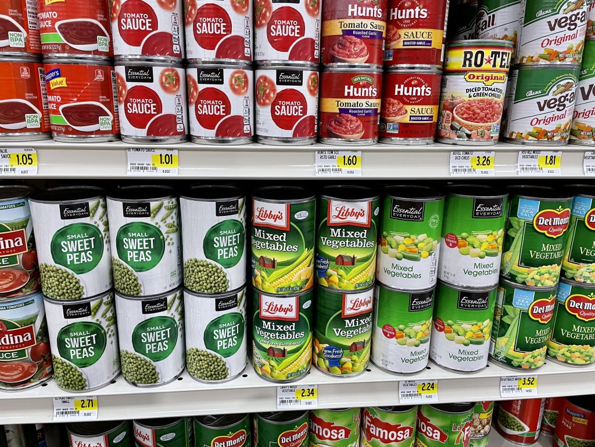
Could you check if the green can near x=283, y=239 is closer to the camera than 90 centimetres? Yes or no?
Yes
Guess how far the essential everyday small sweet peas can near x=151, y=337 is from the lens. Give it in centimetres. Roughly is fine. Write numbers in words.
Sixty-four centimetres
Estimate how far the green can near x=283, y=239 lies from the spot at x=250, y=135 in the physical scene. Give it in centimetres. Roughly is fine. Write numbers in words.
Twelve centimetres
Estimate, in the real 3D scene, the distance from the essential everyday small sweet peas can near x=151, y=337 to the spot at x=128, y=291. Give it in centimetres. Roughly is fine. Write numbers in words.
Six centimetres
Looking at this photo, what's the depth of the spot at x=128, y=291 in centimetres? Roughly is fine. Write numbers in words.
Sixty-three centimetres
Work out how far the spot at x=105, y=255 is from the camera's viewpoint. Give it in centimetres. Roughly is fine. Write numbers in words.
Sixty-three centimetres
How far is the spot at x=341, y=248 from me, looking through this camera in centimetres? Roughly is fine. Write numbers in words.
Sixty-five centimetres
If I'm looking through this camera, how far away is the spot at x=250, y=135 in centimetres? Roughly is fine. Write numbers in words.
Sixty-one centimetres
